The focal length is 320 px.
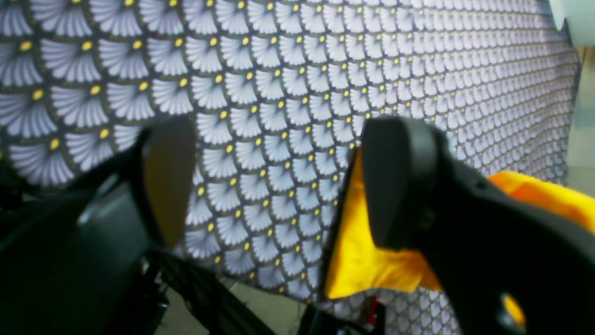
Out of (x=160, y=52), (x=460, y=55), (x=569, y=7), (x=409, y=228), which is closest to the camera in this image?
(x=409, y=228)

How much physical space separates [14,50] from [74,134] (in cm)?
5.2

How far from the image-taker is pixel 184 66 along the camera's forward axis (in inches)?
8.65

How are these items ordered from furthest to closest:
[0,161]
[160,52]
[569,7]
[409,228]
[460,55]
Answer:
[569,7]
[460,55]
[160,52]
[0,161]
[409,228]

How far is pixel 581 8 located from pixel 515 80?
1.209 ft

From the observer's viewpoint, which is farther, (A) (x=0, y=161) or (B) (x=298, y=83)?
(B) (x=298, y=83)

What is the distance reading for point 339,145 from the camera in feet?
1.08

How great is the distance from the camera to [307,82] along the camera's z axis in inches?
11.60

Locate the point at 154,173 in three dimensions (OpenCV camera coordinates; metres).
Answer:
(-0.037, 0.002, 0.081)

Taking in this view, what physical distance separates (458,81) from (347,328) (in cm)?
37.5

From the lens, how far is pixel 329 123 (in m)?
0.32

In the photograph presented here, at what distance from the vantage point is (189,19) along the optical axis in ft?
0.72

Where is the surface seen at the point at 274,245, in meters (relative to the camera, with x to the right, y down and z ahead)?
(-0.022, 0.070, 0.289)

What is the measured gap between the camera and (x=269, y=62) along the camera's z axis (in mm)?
266

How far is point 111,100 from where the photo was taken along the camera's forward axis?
19.3 cm

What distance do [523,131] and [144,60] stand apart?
701 millimetres

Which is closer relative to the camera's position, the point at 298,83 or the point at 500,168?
the point at 298,83

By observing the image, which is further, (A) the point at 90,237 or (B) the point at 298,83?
(B) the point at 298,83

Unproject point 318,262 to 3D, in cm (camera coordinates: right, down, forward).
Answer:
(2.1, 9.6, 32.9)

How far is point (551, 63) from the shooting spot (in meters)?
0.72

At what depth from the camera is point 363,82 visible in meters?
0.34

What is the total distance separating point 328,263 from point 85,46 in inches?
11.11

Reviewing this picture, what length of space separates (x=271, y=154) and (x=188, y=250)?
102mm
